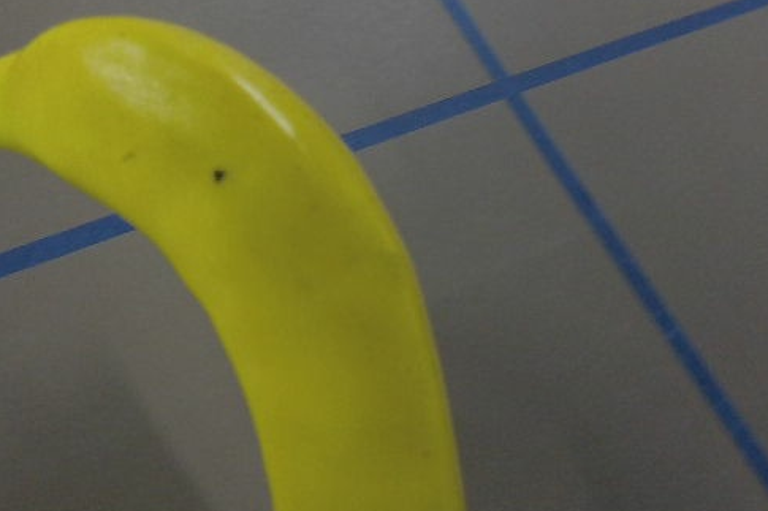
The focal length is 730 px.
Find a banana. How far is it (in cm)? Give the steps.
Position in the image: (152, 116)
Endpoints: (23, 49), (465, 506)
Span in pixels = √((465 − 23)² + (506 − 49)²) = 636 px
Physical span ≈ 11.5 cm
Depth = focal length × physical span ÷ span in pixels = 730 × 11.5 ÷ 636 = 13.2 cm
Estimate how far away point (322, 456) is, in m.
0.113
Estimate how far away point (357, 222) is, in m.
0.115
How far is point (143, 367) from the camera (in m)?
0.286
